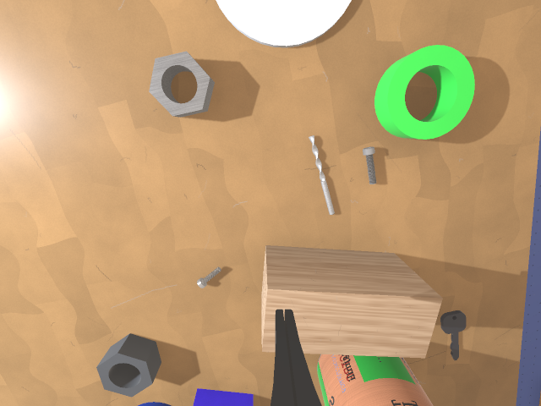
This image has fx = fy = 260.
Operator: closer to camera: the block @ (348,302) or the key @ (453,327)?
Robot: the block
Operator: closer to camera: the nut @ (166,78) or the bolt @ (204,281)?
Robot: the nut
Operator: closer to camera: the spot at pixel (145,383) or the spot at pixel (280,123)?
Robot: the spot at pixel (280,123)
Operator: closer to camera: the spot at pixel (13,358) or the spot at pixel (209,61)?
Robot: the spot at pixel (209,61)
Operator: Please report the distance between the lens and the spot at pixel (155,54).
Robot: ~0.165 metres
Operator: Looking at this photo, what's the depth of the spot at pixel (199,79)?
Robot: ~0.154 metres
